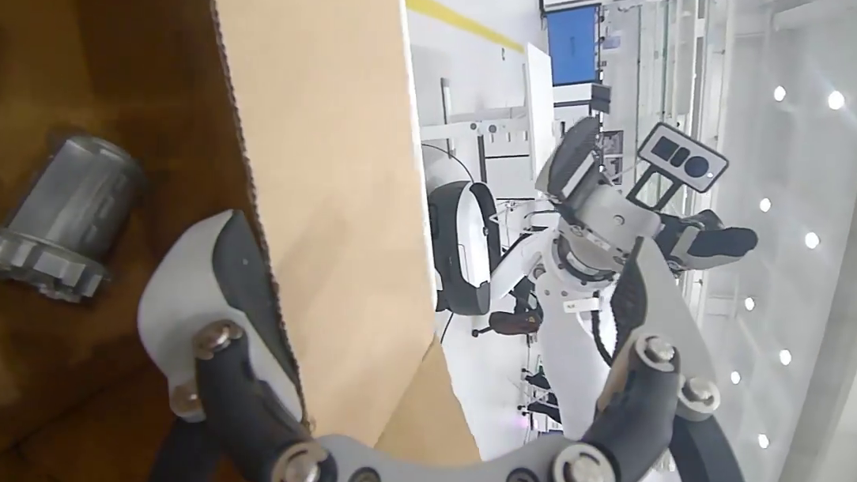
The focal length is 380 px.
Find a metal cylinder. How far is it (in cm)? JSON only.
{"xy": [53, 242], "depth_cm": 14.4}
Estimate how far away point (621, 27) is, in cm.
584.0
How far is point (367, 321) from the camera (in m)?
0.16
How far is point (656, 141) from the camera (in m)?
0.32
